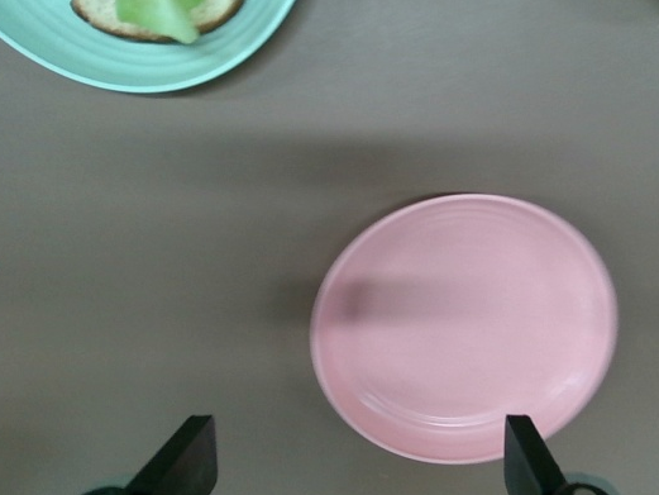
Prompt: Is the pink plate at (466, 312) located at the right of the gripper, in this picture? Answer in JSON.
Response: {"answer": true}

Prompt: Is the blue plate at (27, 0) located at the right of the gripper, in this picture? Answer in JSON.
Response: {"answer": false}

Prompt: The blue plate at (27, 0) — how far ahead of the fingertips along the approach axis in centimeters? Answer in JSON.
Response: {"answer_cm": 10.9}

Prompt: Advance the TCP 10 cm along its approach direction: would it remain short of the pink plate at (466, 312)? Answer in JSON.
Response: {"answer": true}

